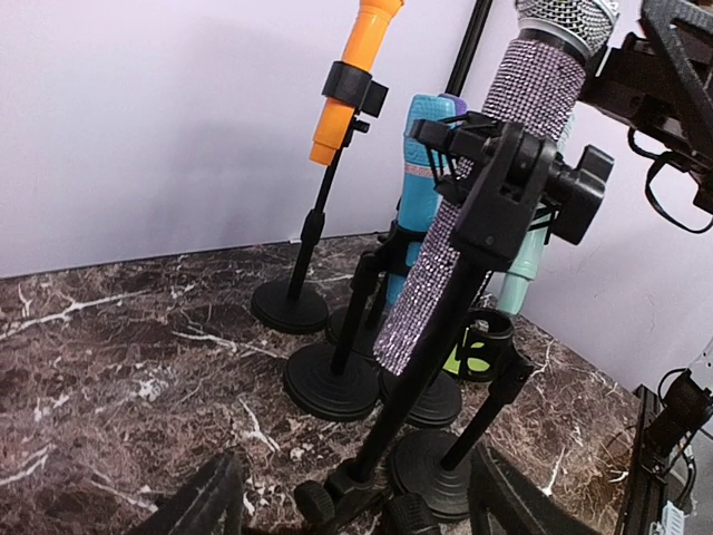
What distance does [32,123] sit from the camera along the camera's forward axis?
1.094 feet

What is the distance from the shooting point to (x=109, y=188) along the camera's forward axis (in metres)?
0.457

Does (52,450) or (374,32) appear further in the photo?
(374,32)

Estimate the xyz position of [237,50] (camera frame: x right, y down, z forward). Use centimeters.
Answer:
(-15.9, -31.8, 48.0)

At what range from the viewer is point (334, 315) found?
0.530 m

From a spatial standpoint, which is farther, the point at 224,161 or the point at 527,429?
the point at 224,161

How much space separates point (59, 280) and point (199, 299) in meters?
0.203

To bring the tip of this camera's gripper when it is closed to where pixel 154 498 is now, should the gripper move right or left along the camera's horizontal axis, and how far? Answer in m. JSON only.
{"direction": "left", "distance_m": 0.156}

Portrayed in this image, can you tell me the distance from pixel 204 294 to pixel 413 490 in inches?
14.28

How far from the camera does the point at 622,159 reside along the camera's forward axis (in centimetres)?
62.8

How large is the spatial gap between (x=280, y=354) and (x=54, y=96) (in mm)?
432

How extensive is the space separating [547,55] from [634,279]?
729 mm

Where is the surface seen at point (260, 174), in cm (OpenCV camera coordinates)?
(-14.9, -16.2, 63.2)

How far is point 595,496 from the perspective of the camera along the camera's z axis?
35.0 centimetres

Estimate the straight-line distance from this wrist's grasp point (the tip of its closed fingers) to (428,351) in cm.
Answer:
4.7

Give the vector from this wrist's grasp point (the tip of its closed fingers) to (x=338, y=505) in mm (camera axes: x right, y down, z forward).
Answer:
(-6, 52, 56)

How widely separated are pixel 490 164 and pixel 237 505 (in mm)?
115

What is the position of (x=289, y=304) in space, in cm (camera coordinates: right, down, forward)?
(-7.9, 4.9, 51.5)

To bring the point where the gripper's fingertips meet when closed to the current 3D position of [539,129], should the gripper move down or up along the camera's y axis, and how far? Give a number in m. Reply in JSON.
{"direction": "up", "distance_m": 0.114}

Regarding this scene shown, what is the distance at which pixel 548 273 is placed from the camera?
78.2cm

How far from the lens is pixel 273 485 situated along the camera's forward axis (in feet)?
0.957

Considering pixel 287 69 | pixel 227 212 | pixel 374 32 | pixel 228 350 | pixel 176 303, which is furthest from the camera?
pixel 227 212

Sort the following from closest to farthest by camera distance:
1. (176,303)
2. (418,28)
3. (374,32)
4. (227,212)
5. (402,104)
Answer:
(374,32)
(176,303)
(227,212)
(418,28)
(402,104)

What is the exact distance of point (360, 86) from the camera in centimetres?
35.8

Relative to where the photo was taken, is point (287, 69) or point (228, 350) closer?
point (228, 350)

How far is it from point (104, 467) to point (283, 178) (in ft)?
1.794

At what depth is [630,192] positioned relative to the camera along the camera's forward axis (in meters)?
0.627
